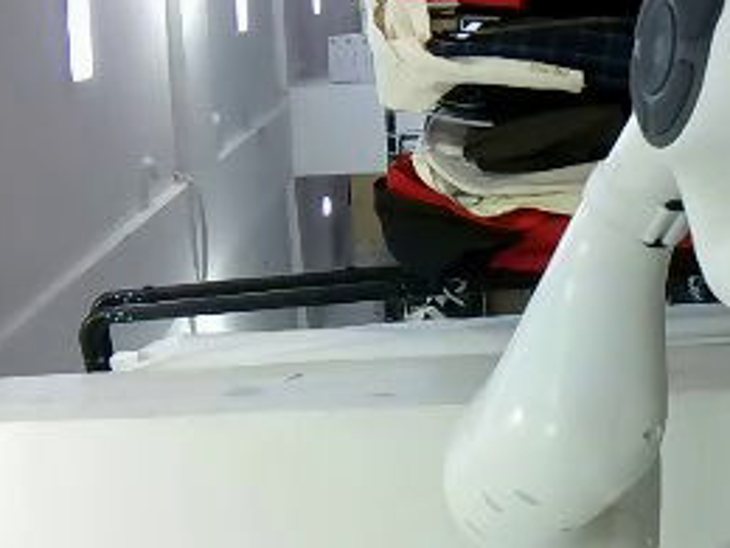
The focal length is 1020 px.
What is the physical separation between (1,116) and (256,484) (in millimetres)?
1247

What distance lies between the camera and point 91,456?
6.625 feet

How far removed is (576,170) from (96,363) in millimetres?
1145

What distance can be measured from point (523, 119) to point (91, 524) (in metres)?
1.205

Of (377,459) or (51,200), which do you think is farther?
(51,200)

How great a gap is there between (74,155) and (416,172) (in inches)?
56.06

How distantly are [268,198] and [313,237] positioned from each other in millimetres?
611

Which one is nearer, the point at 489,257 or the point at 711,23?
the point at 711,23

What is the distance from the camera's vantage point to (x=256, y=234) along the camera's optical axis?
5147 mm

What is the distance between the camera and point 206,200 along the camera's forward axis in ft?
14.189

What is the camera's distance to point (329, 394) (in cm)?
203.8

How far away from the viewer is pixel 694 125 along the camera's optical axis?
0.313 metres

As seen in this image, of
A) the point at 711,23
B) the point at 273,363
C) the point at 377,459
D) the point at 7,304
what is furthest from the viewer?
the point at 7,304

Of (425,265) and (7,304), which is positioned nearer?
(425,265)

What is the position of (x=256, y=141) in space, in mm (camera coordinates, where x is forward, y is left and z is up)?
(5186, 563, 672)

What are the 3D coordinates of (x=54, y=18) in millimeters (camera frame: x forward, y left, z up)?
(2859, 928, 747)

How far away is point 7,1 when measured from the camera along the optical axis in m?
2.569

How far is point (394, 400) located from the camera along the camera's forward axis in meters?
1.986

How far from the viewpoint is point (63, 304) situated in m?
2.919

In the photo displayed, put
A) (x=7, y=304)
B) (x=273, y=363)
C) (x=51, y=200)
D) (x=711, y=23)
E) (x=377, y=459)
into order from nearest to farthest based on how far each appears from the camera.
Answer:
(x=711, y=23) < (x=377, y=459) < (x=273, y=363) < (x=7, y=304) < (x=51, y=200)

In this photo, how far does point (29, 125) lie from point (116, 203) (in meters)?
0.683

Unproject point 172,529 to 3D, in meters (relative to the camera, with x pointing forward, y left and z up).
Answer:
(2.041, 0.409, -0.513)

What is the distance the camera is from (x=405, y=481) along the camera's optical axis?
6.435 ft
